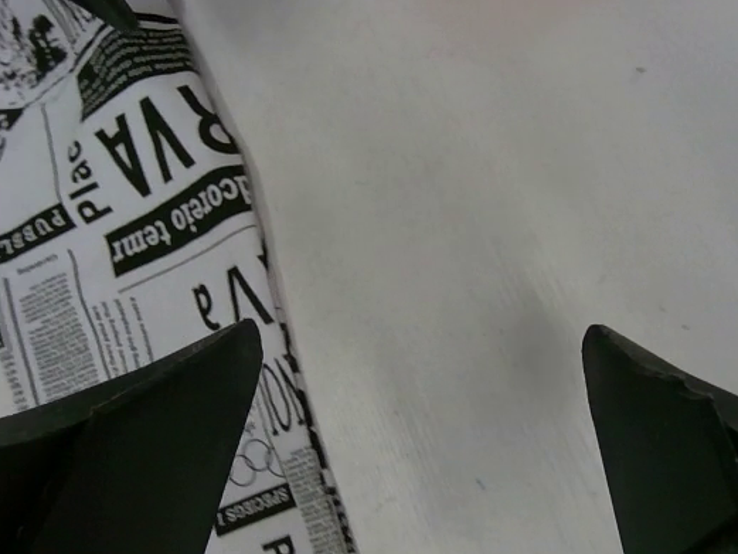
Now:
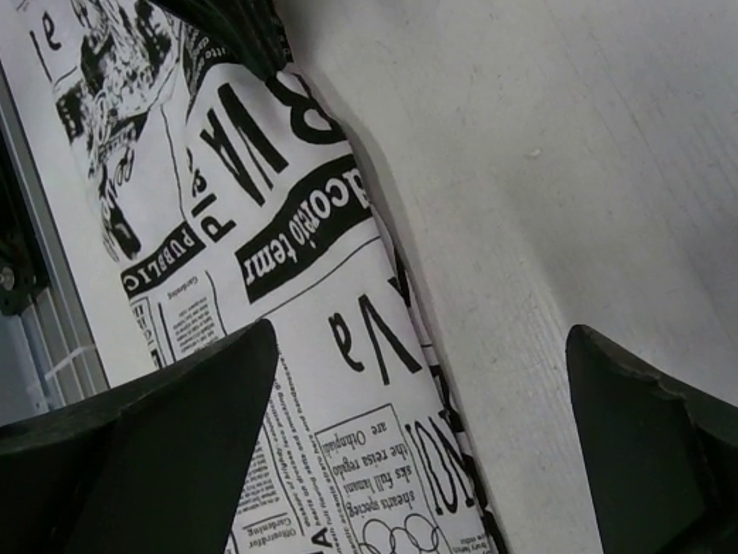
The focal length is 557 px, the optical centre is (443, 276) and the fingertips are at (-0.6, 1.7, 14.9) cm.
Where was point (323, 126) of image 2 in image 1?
[224, 139]
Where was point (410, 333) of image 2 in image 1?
[268, 297]
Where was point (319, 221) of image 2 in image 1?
[211, 208]
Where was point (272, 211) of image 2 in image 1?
[157, 202]
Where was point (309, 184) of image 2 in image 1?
[207, 180]
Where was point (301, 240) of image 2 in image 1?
[180, 225]
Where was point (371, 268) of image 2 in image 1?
[245, 247]
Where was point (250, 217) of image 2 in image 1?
[129, 205]
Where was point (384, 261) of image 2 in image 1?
[257, 242]
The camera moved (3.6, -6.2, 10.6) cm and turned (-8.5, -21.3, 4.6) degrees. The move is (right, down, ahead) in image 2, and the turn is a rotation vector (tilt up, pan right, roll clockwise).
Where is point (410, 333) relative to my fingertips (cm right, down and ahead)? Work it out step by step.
Same point in image 1: (268, 297)
Lens distortion: small
Corrected for the turn = (268, 297) rotated by (8.5, 21.3, -4.6) degrees = (479, 219)
Shift in y = 219 - 333 = -114 px
Pixels from centre = 219 - 276 = -57 px
Depth = (focal length × move down - pixels from centre × move ahead) / shift = (557 × (-6.2) - (-57) × 10.6) / (-114) = (-3453.4 - (-604.2)) / (-114) = -2849.2 / (-114) = 25.0 cm
Right of the camera = (x - centre x) × depth / focal length = (410 - 443) × 25.0 / 557 = -1.5 cm
Down from the camera = (y - centre y) × depth / focal length = (333 - 276) × 25.0 / 557 = 2.6 cm
From the fingertips = (right, down, depth) - fingertips = (-1.5, 2.6, 25.0) - (-0.6, 1.7, 14.9) = (-0.9, 0.9, 10.1) cm
Between the fingers? no
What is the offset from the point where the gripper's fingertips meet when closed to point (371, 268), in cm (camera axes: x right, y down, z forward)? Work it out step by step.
Same point in image 1: (245, 247)
Lens distortion: small
Corrected for the turn = (245, 247) rotated by (8.5, 21.3, -4.6) degrees = (454, 174)
Shift in y = 174 - 268 = -94 px
Pixels from centre = 174 - 276 = -102 px
Depth = (focal length × move down - pixels from centre × move ahead) / shift = (557 × (-6.2) - (-102) × 10.6) / (-94) = (-3453.4 - (-1081.2)) / (-94) = -2372.2 / (-94) = 25.2 cm
Right of the camera = (x - centre x) × depth / focal length = (371 - 443) × 25.2 / 557 = -3.3 cm
Down from the camera = (y - centre y) × depth / focal length = (268 - 276) × 25.2 / 557 = -0.4 cm
From the fingertips = (right, down, depth) - fingertips = (-3.3, -0.4, 25.2) - (-0.6, 1.7, 14.9) = (-2.7, -2.1, 10.3) cm
Between the fingers? no
